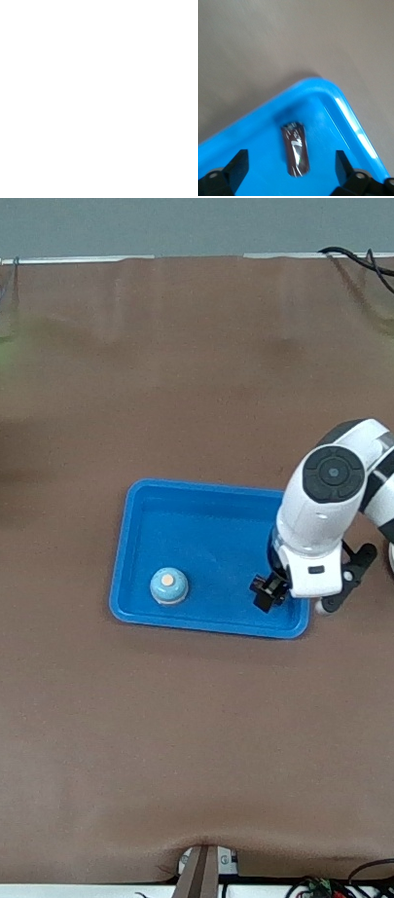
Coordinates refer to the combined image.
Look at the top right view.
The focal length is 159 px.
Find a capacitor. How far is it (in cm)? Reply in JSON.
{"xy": [295, 148], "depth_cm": 18.8}
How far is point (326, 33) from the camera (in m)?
0.196
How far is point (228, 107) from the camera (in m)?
0.201
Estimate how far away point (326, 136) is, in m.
0.217
